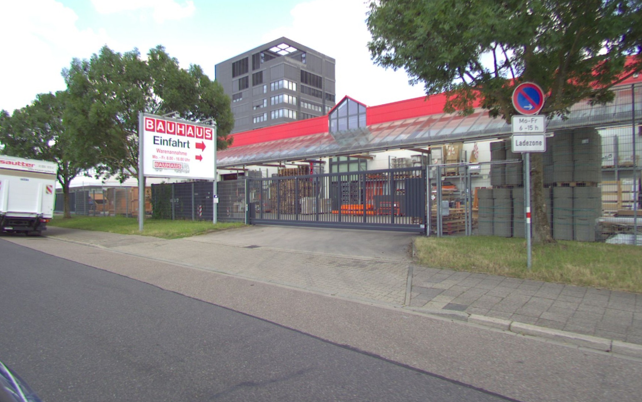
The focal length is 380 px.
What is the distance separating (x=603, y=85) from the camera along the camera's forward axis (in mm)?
7745

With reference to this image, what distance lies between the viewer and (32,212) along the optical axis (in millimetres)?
17782

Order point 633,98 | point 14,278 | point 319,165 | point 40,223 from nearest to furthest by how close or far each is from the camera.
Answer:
point 14,278 → point 633,98 → point 40,223 → point 319,165

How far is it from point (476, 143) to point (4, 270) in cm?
2143

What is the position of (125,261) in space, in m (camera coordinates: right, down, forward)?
(-5.51, 1.65, 10.56)

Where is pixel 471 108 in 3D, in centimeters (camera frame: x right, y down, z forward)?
(496, -296, 1248)

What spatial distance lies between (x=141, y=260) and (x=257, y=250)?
332 centimetres

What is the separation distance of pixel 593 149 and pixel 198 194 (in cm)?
1960

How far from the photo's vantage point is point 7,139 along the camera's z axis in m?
27.5

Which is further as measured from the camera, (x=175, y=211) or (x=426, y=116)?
(x=426, y=116)

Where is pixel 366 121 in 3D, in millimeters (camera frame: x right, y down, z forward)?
(3877, -6669, 32324)

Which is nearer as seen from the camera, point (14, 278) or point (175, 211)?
point (14, 278)

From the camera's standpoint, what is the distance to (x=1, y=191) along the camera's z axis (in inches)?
666

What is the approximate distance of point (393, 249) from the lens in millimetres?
10679

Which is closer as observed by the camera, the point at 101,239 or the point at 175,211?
the point at 101,239

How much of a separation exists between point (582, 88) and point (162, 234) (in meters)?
15.4

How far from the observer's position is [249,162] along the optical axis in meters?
35.1

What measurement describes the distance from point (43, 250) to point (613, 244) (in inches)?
670

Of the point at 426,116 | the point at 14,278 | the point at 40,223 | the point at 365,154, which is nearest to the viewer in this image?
the point at 14,278

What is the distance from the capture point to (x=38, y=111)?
29.0 meters

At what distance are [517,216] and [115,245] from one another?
14167mm

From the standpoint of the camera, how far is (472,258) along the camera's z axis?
316 inches

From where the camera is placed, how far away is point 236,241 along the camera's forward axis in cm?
1368
